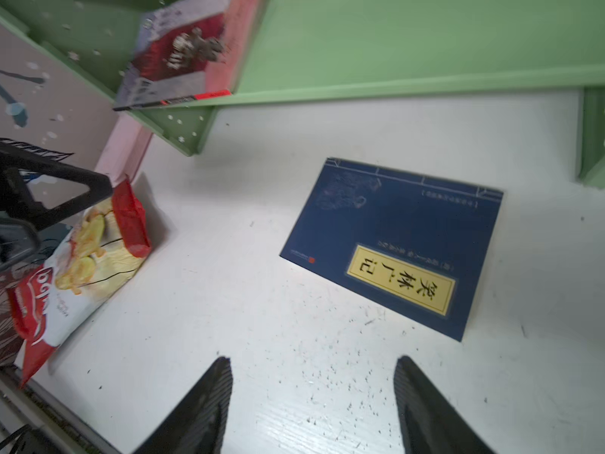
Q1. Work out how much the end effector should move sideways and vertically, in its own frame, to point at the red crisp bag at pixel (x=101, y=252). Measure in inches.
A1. 12.1 inches to the left; 4.4 inches down

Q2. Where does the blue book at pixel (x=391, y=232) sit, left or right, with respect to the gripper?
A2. right

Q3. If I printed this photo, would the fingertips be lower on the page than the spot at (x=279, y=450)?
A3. no

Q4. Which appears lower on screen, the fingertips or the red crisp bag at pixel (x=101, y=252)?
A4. the fingertips

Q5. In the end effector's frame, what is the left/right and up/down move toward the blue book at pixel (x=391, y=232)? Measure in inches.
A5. 3.1 inches to the right; 1.4 inches down

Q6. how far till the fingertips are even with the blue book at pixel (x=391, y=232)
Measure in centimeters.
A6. approximately 16.5 centimeters

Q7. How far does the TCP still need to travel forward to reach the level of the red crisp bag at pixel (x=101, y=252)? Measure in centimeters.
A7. approximately 24.6 centimeters

